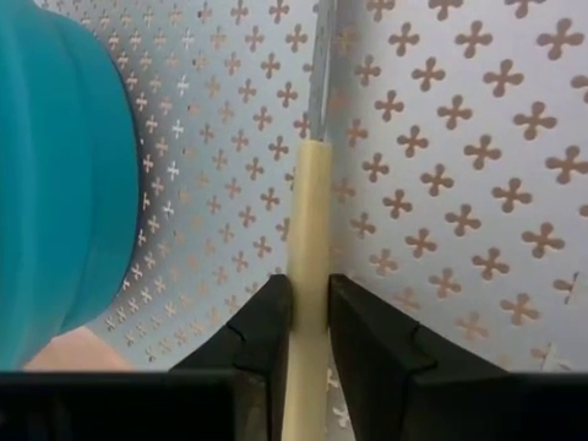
The distance from the camera to the knife handle at <305, 233> comes out to 10.3 cm.
Behind the spot at <539, 202>, at a greater camera distance, sits the spot at <205, 256>, by 5.4 cm.
Of the spot at <289, 134> and the spot at <456, 354>, the shallower in depth is the spot at <456, 354>.
Given the spot at <562, 101> and the spot at <222, 105>, the farther one from the lens is the spot at <222, 105>.
Looking through the camera, the spot at <281, 66> is about 11.7 cm away.
The distance from the knife handle at <305, 233> to the spot at <222, 105> is 5.7 cm.
